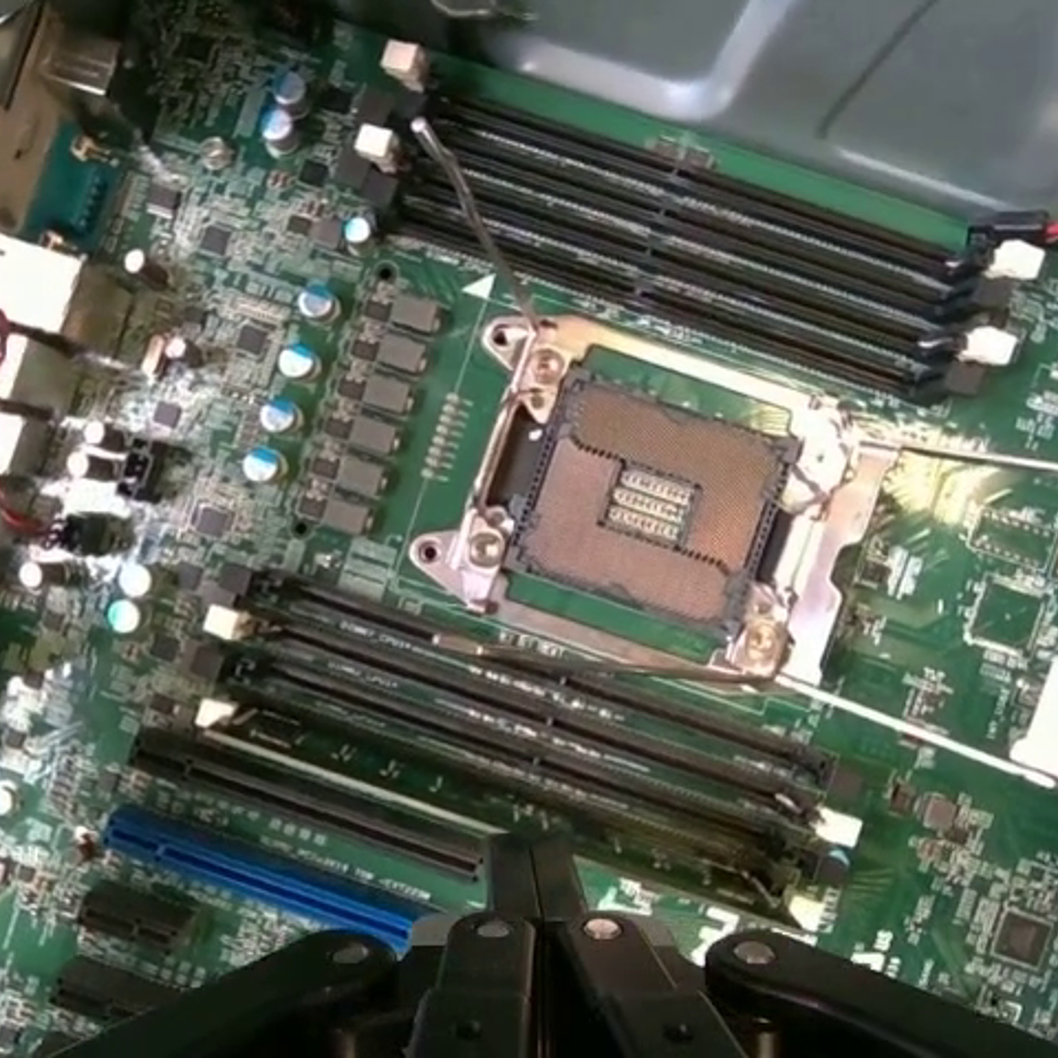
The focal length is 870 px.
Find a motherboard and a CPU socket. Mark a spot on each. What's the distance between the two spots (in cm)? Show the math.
Motherboard: at (708, 571), depth ~ 21.1 cm
CPU socket: at (708, 523), depth ~ 21.2 cm
Gap in the image plane ~ 1.2 cm
Depth gap = 21.2 - 21.1 = 0.1 cm
Total distance = sqrt(gap in the image plane**2 + depth gap**2) = sqrt(1.2**2 + 0.1**2) = 1.2 cm
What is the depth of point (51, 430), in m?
0.216
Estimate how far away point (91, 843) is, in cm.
21.8
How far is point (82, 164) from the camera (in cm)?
21.0
